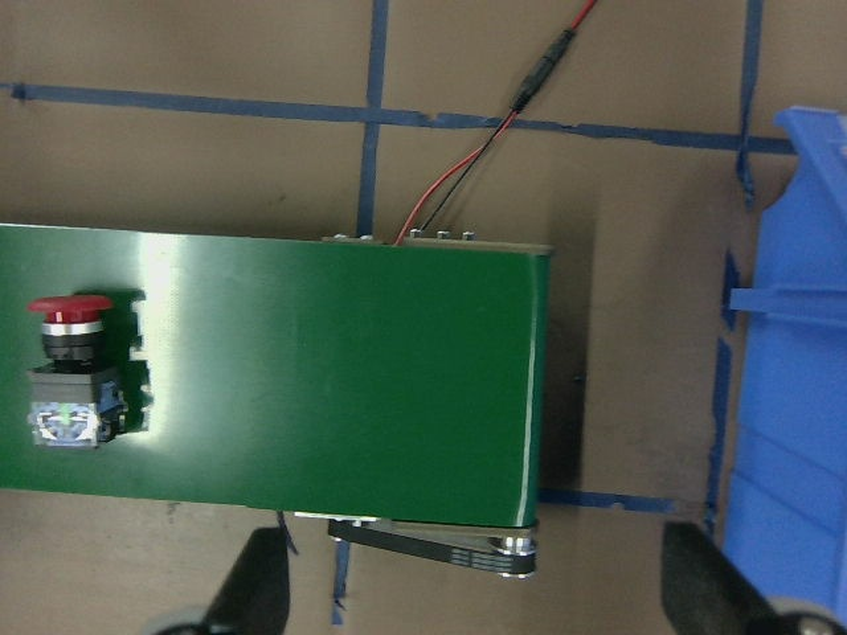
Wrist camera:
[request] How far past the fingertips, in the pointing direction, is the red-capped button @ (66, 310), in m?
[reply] 0.174 m.
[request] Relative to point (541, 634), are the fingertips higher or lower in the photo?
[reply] Higher.
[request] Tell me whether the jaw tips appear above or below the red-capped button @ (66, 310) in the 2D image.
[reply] Below.
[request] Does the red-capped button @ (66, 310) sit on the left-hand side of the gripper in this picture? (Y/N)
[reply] Y.
